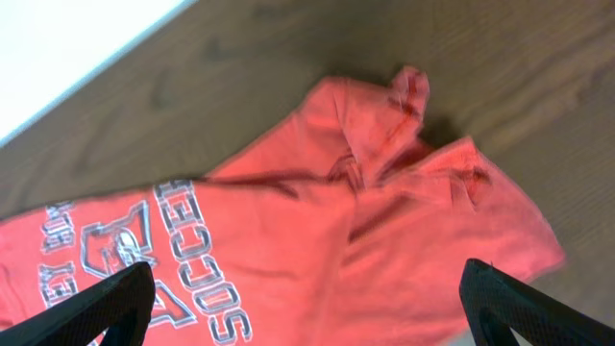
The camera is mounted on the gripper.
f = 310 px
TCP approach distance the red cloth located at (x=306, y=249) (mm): 198
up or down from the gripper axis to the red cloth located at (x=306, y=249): down
